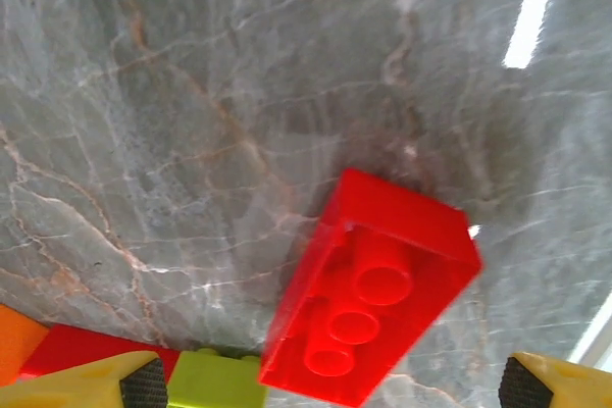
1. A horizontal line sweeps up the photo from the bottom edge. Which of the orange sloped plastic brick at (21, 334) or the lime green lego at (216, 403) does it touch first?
the lime green lego
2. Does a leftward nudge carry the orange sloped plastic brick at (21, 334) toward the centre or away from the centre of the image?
away from the centre
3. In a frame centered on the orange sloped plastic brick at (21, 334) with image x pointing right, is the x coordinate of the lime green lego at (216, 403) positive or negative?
positive
